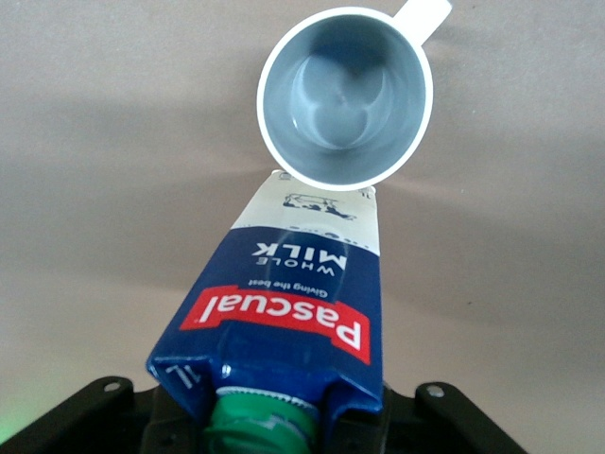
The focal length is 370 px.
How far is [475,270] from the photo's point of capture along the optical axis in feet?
0.958

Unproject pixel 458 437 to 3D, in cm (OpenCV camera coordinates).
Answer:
(4.0, 5.4, 9.5)

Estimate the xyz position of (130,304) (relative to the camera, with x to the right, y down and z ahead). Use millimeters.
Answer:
(-160, 67, 335)

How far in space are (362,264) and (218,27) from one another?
20.0cm

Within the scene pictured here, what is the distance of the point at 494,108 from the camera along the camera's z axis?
0.247 meters

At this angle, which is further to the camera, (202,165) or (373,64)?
(202,165)

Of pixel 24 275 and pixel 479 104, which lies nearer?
pixel 479 104

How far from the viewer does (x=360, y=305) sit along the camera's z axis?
11.5cm

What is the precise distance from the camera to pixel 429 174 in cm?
26.7

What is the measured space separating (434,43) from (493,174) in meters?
0.100

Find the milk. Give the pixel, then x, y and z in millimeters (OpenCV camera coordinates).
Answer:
(294, 302), at (-3, 21, 108)

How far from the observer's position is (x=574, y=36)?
0.228 metres

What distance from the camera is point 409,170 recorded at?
0.267m

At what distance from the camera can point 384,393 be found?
0.358 ft

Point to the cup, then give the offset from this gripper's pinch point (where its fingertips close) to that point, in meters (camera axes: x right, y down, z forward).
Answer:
(344, 95), offset (0.037, -0.154, 0.082)

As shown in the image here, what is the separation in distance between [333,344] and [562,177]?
250 millimetres

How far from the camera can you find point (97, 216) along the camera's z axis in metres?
0.305

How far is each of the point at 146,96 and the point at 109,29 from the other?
0.048m

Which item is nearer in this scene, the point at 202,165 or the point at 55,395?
the point at 202,165
